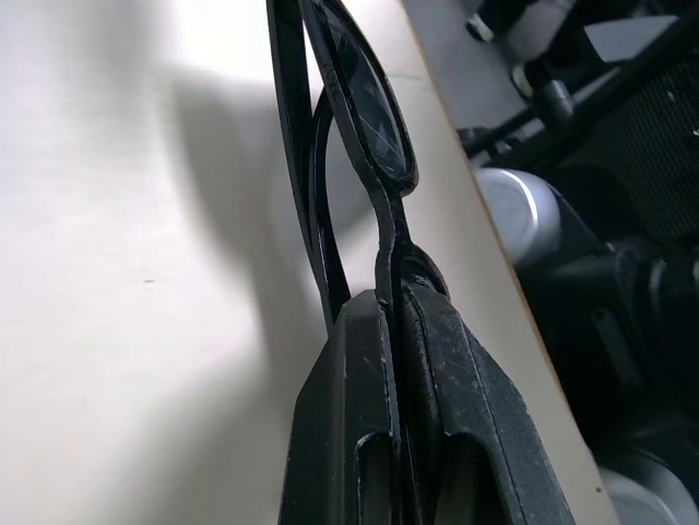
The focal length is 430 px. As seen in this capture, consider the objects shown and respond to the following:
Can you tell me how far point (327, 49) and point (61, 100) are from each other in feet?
0.231

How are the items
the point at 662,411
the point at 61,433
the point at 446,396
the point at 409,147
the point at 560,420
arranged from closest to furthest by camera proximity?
the point at 446,396, the point at 61,433, the point at 409,147, the point at 560,420, the point at 662,411

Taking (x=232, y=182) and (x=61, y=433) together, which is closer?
(x=61, y=433)

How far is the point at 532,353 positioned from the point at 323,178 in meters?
0.095

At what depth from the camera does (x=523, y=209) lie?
0.321m

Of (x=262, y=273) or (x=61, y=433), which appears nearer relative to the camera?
(x=61, y=433)

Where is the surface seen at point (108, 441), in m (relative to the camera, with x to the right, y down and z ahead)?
(-0.050, 0.037, 0.090)

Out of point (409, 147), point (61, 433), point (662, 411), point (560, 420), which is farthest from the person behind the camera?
point (662, 411)

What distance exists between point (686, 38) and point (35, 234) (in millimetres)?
510

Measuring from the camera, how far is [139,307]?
0.102 metres

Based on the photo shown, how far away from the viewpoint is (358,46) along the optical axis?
0.367ft

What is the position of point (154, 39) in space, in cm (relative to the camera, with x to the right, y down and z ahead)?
(-5.8, -6.8, 12.8)

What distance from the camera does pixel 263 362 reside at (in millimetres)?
109

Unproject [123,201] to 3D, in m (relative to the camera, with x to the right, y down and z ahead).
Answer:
(-0.057, -0.016, 0.109)

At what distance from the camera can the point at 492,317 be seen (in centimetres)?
14.6

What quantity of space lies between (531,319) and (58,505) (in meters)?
0.145

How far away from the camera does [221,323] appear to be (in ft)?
0.355

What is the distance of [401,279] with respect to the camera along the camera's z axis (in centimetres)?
9.6

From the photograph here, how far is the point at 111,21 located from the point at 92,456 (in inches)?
4.66

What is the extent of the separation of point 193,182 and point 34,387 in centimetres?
6.1

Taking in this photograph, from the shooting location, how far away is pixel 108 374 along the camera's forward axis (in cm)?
9.4

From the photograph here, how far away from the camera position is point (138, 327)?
0.328ft

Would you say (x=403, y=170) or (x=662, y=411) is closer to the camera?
(x=403, y=170)
